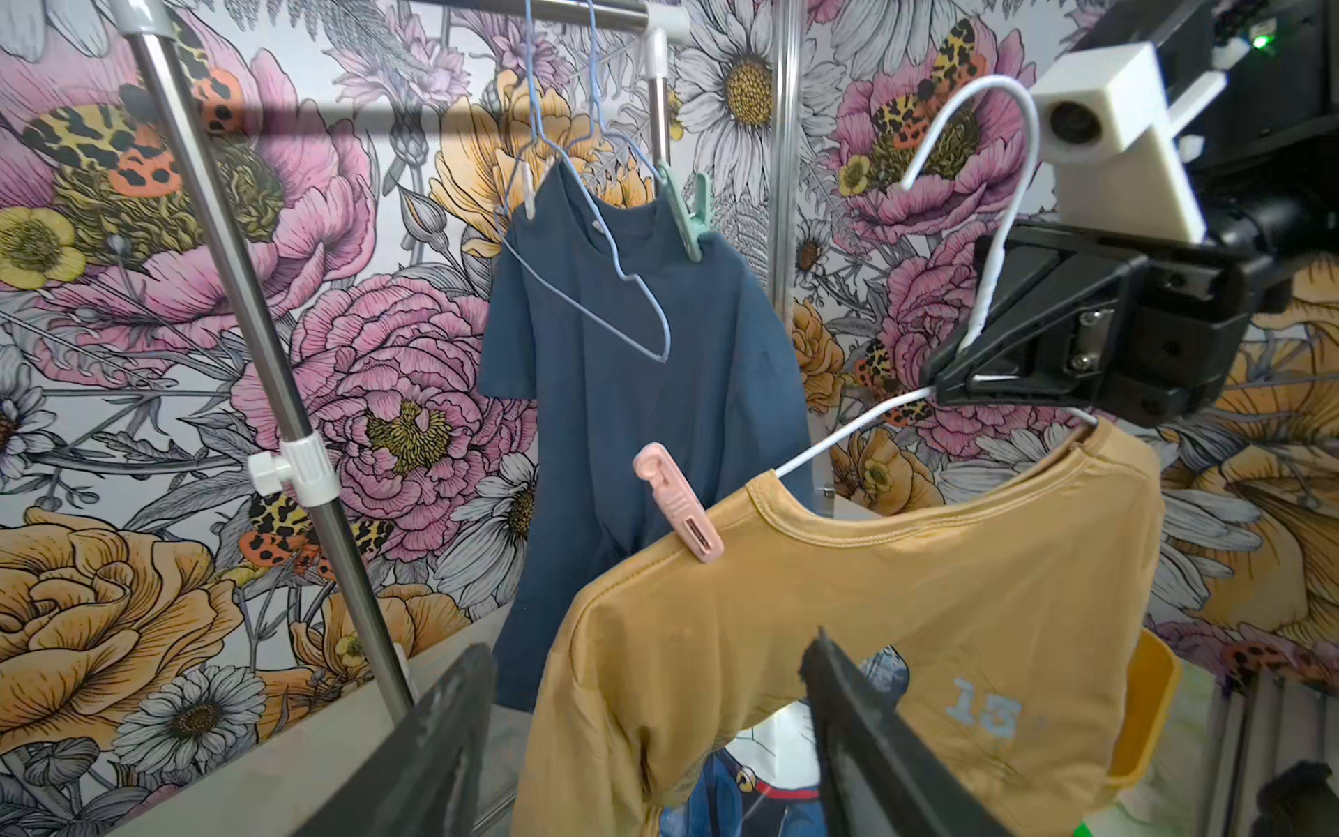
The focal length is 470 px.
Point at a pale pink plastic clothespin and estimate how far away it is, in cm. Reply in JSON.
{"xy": [653, 466], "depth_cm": 19.7}
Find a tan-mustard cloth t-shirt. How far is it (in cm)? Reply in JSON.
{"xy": [1001, 588], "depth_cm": 25.8}
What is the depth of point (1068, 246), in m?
0.209
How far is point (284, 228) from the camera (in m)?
0.484
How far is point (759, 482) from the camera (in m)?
0.213
